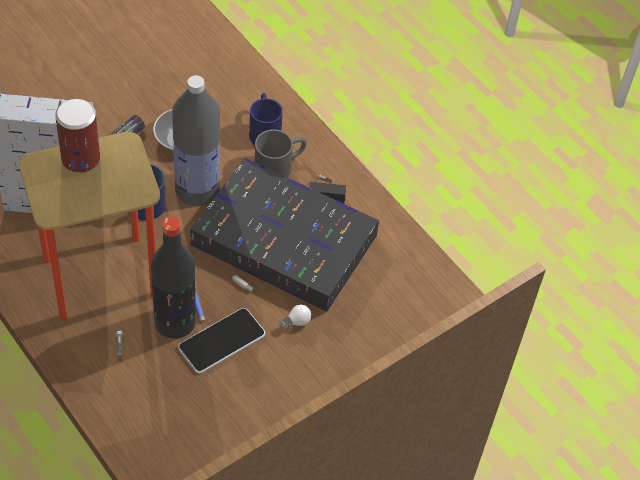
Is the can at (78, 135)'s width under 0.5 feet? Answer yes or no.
Yes.

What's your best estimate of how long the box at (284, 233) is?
That's around 1.0 feet.

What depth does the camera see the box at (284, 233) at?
Approximately 8.6 feet.

